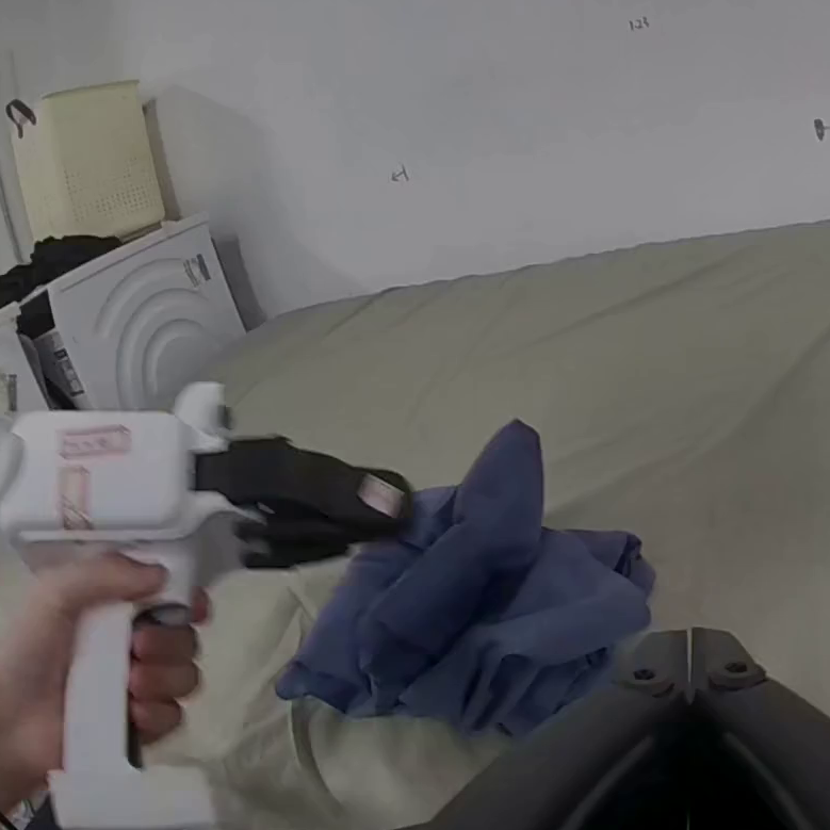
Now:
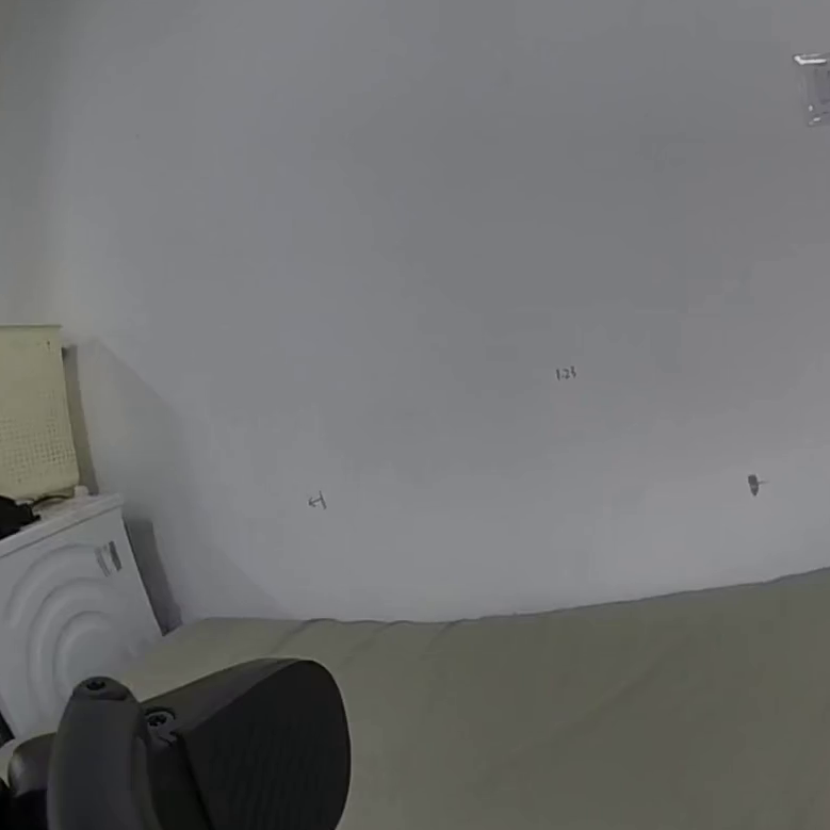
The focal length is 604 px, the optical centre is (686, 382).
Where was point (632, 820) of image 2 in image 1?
[690, 345]
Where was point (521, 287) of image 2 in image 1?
out of view
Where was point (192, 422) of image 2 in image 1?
[273, 128]
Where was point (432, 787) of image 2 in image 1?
[501, 350]
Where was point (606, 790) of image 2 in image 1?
[668, 329]
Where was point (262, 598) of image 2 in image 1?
[345, 283]
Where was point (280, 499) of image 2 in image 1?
[362, 179]
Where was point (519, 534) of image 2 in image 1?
[592, 179]
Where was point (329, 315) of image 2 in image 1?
out of view
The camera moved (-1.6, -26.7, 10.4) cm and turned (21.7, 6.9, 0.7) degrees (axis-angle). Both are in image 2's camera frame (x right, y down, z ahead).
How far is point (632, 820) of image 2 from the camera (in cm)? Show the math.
In image 1: (690, 345)
Lens distortion: too large to triangulate
Depth by eye ≈ 55.2 cm
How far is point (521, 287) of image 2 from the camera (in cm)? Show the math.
In image 1: out of view, so can't triangulate
Depth by eye ≈ 117.2 cm
